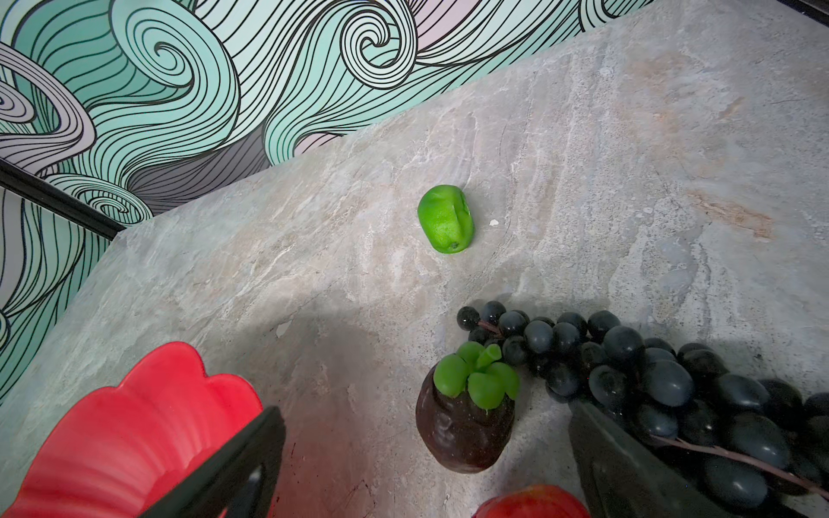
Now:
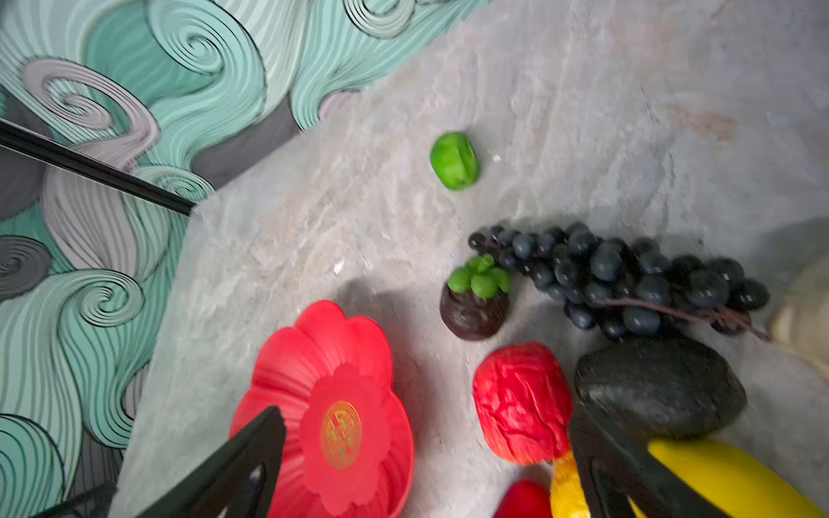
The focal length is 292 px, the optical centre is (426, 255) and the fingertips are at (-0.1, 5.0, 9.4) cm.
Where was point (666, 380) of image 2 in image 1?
out of view
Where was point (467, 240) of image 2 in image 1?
[456, 316]
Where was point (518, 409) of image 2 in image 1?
out of view
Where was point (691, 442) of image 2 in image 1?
out of view
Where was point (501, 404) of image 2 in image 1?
out of view
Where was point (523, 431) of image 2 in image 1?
out of view
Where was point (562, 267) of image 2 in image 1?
[599, 376]
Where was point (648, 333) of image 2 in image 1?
[749, 506]
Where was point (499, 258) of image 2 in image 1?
[503, 348]
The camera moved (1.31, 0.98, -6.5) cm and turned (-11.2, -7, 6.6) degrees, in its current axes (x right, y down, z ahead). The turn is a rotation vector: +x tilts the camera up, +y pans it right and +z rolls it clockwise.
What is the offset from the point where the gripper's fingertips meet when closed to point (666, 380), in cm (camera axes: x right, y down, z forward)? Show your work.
In image 1: out of view, so can't triangulate
Estimated depth ≈ 15.8 cm
Right of the camera ≈ 13.0 cm
Down from the camera ≈ 6.4 cm
From the fingertips = (right, down, depth) − fingertips = (13.0, 6.4, 15.8) − (-0.1, 5.0, 9.4) = (13.1, 1.4, 6.4) cm
Between the fingers? no
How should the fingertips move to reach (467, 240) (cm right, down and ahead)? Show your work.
In image 1: (456, 316)
Lens distortion: small
With the camera's turn undone = (456, 316) rotated by (11.2, 7, -6.6) degrees = (495, 253)
Shift in x = 495 − 467 = 28 px
Pixels from centre = 495 − 426 = 69 px
Depth = (focal length × move right − pixels from centre × move ahead) ÷ shift = (292 × 1.31 − 69 × (-6.5)) ÷ 28 = (382.52 − (-448.5)) ÷ 28 = 831.02 ÷ 28 = 29.7 cm
Right of the camera = (x − centre x) × depth ÷ focal length = (467 − 426) × 29.7 ÷ 292 = 4.2 cm
Down from the camera = (y − centre y) × depth ÷ focal length = (240 − 255) × 29.7 ÷ 292 = -1.5 cm
From the fingertips = (right, down, depth) − fingertips = (4.2, -1.5, 29.7) − (-0.1, 5.0, 9.4) = (4.3, -6.5, 20.3) cm
Between the fingers? no
